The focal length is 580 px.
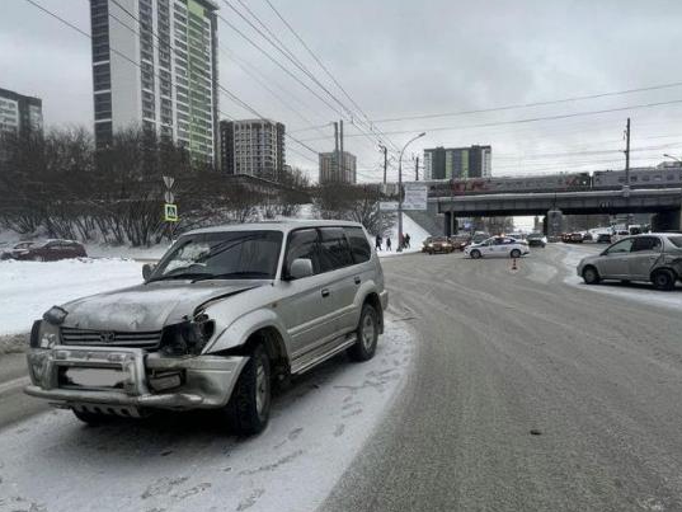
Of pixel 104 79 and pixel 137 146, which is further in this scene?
pixel 137 146

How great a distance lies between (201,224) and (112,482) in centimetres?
4555

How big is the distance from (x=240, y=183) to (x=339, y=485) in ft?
155

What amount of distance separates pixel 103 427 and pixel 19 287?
14.6m

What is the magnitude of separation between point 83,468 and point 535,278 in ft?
58.2

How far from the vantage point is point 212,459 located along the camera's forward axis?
13.6 ft

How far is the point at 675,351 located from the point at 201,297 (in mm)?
6056

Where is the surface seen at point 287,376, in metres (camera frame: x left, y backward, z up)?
(0.46, -5.15, -1.06)

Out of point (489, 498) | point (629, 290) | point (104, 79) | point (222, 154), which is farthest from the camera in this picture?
point (222, 154)

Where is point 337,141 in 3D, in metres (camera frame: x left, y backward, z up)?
(0.21, -48.10, 9.30)

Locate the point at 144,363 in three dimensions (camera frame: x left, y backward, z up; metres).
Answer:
(1.34, -4.09, -0.74)

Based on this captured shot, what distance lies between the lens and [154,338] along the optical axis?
164 inches

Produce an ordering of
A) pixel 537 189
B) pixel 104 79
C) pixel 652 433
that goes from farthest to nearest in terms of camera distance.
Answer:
pixel 537 189, pixel 104 79, pixel 652 433

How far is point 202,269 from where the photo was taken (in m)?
5.74

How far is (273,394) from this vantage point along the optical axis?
18.8 ft

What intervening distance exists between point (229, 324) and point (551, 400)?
3006mm

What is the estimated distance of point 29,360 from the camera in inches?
180

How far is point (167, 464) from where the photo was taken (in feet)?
13.5

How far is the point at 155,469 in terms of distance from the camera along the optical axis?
159 inches

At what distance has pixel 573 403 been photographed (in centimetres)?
512

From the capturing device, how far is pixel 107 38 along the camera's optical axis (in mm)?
17570

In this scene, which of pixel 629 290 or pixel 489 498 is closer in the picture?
pixel 489 498
